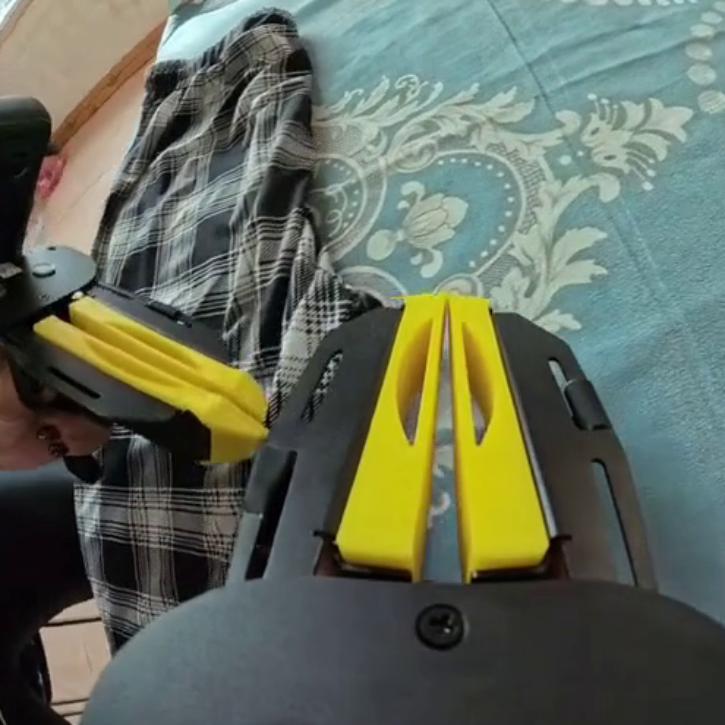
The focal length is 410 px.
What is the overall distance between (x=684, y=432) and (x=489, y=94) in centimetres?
20.5

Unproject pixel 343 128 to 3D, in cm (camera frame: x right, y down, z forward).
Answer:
(-1.7, -15.2, 24.2)

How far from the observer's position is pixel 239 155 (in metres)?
0.274

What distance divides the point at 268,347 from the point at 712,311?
0.704 feet

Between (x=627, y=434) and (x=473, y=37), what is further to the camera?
(x=473, y=37)

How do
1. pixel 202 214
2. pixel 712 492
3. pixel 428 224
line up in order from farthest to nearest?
1. pixel 202 214
2. pixel 428 224
3. pixel 712 492

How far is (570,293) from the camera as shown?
0.513 ft

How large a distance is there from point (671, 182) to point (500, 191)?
85mm

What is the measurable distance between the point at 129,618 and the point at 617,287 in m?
0.352

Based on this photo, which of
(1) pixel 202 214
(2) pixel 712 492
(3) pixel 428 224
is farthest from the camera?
(1) pixel 202 214

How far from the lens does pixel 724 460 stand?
113 mm

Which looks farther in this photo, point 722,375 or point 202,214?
point 202,214

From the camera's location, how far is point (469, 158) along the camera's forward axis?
7.62 inches

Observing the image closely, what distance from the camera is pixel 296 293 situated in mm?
218

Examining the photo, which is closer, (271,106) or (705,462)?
(705,462)

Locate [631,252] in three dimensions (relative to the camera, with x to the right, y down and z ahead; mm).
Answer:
(114, -46, 145)

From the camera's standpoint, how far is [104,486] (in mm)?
264

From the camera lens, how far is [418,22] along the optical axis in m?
0.239

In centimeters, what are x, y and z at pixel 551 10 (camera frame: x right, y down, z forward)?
(11.6, -23.3, 18.7)

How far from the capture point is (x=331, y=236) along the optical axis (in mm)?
225

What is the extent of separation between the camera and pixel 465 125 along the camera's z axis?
199 mm

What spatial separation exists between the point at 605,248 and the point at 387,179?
0.125m
